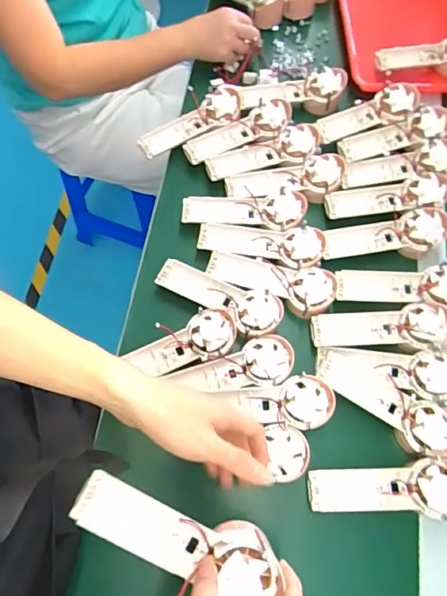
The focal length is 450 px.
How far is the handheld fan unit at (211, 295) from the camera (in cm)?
58.8
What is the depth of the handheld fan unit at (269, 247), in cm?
62.0
